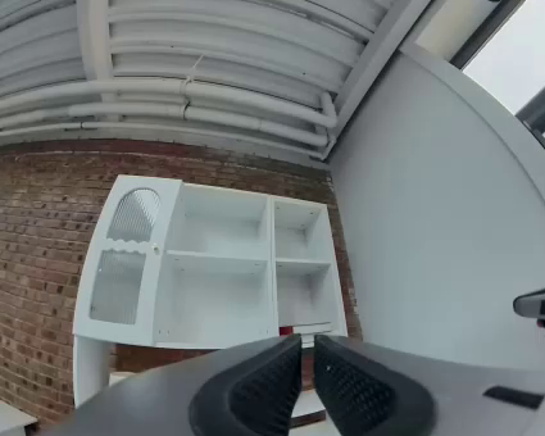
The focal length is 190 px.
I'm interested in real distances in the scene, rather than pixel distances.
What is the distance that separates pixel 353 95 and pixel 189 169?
4.201 feet

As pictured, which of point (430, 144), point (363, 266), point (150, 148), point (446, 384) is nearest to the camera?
point (446, 384)

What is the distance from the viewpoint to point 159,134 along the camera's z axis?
4.549ft

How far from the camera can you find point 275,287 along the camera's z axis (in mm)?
714

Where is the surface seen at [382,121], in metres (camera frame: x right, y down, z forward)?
(0.701, -0.665, 1.098)

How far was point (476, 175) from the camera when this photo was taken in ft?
1.671

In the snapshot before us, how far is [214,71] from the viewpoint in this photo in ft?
4.169

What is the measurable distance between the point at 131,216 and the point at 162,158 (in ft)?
2.515

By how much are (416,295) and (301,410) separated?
0.690 meters

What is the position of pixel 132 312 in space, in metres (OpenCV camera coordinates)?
(-0.473, 0.293, 0.543)

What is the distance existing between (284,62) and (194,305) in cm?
166.5

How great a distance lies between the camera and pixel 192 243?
38.55 inches

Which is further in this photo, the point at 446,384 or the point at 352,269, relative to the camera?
the point at 352,269

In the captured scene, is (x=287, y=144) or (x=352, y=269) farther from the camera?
(x=287, y=144)

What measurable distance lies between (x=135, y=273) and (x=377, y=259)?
44.99 inches

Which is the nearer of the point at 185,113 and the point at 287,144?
the point at 185,113

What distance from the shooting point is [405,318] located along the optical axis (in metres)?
0.708

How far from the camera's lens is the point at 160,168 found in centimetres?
127.5

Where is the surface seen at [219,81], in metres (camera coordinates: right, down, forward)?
(-0.404, -0.985, 1.279)

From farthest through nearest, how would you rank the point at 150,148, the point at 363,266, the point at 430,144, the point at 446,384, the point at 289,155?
the point at 289,155 → the point at 150,148 → the point at 363,266 → the point at 430,144 → the point at 446,384

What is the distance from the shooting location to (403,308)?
737 millimetres

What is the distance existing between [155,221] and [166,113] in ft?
2.840

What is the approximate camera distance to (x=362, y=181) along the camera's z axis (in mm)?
1227
